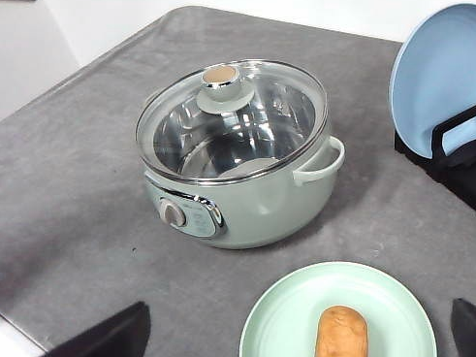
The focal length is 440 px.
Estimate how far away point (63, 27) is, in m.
1.50
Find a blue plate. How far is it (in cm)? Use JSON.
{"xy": [453, 62], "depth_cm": 59.8}
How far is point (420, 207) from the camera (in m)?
0.59
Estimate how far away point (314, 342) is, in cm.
47.1
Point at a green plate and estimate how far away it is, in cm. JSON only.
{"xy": [278, 337], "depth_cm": 47.9}
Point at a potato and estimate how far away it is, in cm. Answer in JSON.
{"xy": [341, 351], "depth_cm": 41.3}
